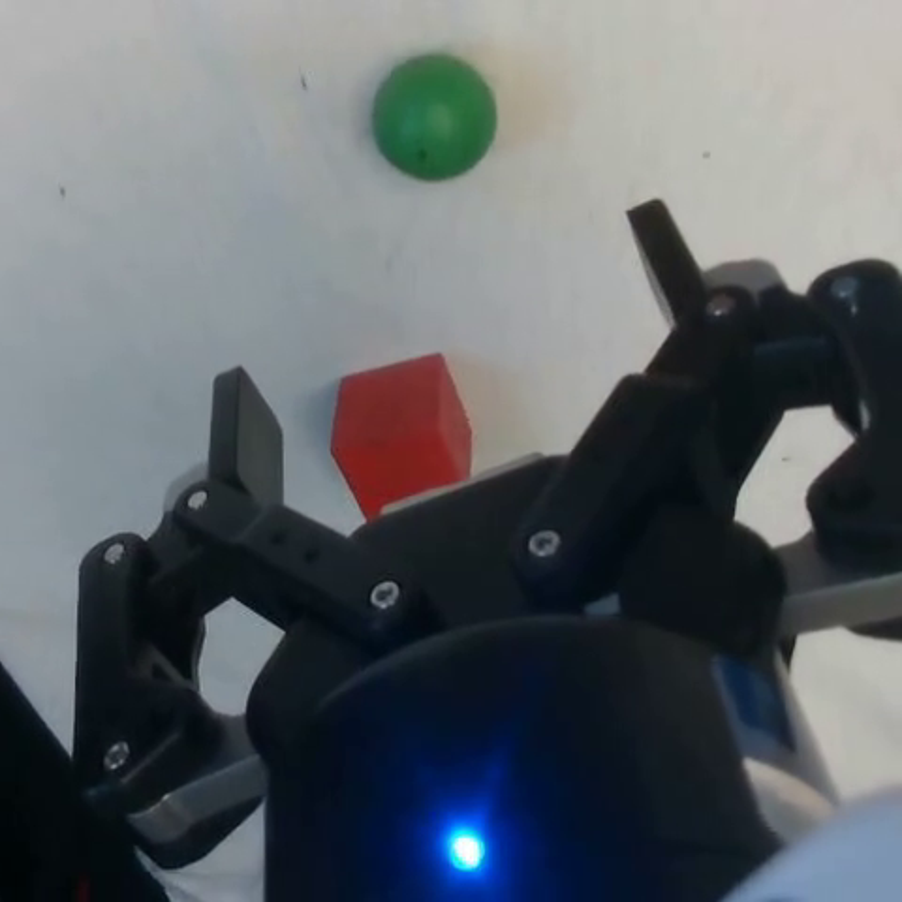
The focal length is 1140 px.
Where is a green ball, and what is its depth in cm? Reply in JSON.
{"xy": [433, 111], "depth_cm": 39.0}
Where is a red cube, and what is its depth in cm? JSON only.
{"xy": [403, 431], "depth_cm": 47.9}
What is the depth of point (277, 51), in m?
0.422
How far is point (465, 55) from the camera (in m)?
0.415
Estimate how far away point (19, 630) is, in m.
0.690
